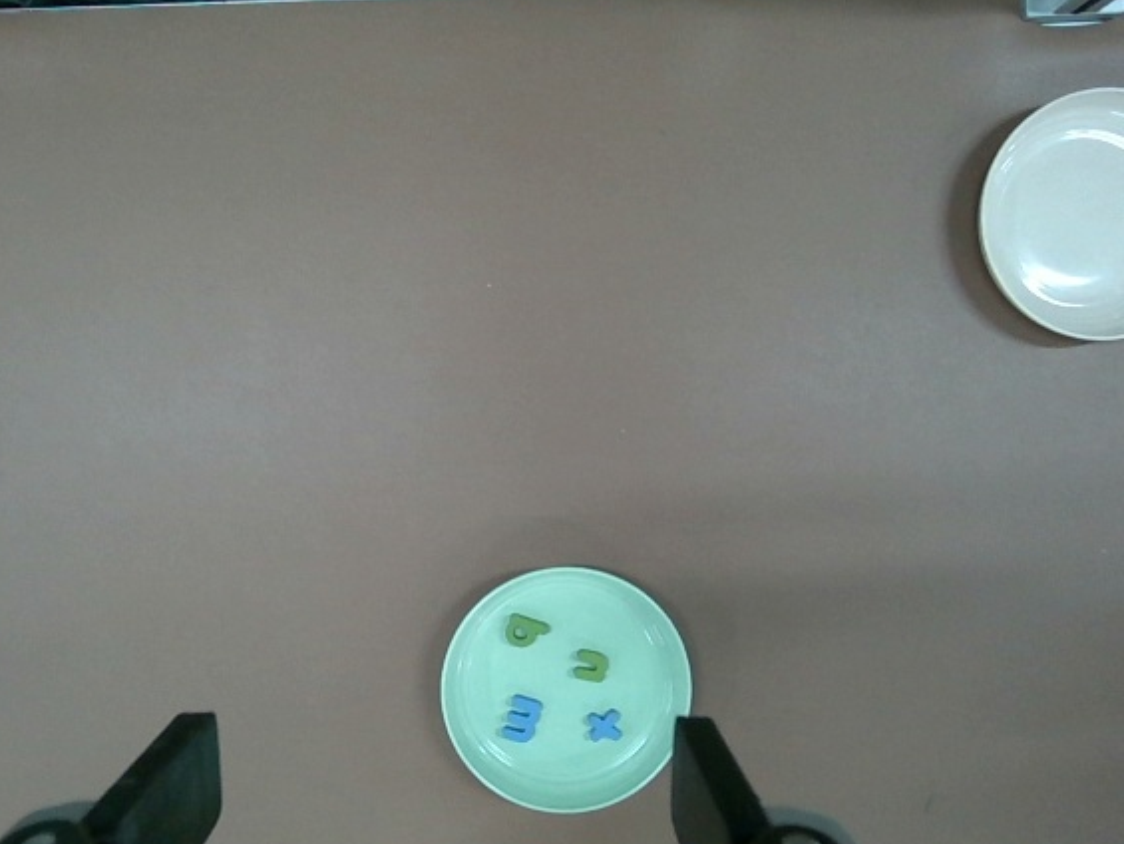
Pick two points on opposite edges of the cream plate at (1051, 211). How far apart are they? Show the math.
Real size ≈ 17.9 cm
Opposite edges: (1051, 104), (1051, 329)
Size in the image = 329 - 104 = 225 px
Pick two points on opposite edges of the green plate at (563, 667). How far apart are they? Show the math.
Real size ≈ 20.0 cm
Opposite edges: (517, 803), (611, 575)
Size in the image = √((611 - 517)² + (803 - 575)²) = 247 px
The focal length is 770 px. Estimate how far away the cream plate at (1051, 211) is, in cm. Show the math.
Distance = focal length · real size / size in the image = 770 · 17.9 / 225 = 61.3 cm
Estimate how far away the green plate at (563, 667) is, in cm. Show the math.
Distance = focal length · real size / size in the image = 770 · 20.0 / 247 = 62.3 cm
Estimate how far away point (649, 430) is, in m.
0.64
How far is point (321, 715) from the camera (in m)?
0.64
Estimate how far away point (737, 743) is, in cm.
64.4
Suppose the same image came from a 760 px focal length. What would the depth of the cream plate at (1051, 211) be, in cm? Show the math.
Distance = focal length · real size / size in the image = 760 · 17.9 / 225 = 60.5 cm
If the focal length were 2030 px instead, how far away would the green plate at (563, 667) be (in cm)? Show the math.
Distance = focal length · real size / size in the image = 2030 · 20.0 / 247 = 164.4 cm
